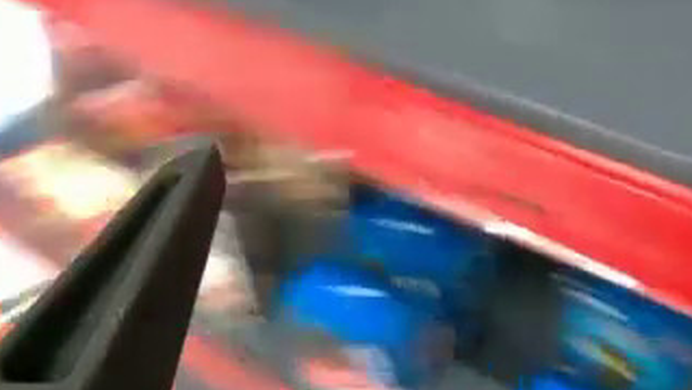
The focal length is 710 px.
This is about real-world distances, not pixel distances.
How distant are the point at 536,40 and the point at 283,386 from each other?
18.91 inches

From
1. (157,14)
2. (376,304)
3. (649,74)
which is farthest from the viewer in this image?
(376,304)

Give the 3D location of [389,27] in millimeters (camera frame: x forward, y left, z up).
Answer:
(287, -18, 68)

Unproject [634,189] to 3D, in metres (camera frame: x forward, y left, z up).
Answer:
(0.222, -0.095, 0.002)

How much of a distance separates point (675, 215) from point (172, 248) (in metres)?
0.172

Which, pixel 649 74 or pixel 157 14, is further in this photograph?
pixel 157 14

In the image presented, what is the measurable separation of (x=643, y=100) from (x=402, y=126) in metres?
0.090

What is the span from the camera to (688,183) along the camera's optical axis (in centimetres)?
21.9

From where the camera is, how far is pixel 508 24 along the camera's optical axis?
279 millimetres

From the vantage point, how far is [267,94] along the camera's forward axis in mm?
307

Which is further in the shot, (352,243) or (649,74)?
(352,243)

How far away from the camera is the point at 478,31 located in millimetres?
278

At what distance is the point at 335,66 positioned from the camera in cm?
28.4

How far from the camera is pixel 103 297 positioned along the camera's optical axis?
0.095 meters

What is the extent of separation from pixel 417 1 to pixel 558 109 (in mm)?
87

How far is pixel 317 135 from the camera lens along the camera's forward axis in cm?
29.9

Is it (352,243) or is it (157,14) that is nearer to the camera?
(157,14)

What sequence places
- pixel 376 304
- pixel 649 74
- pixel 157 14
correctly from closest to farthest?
pixel 649 74
pixel 157 14
pixel 376 304

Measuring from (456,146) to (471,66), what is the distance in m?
0.032

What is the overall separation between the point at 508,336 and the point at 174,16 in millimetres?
427

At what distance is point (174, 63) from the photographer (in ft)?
1.097

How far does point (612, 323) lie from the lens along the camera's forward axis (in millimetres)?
515

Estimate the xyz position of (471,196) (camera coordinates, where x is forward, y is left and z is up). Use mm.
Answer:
(264, -48, 0)
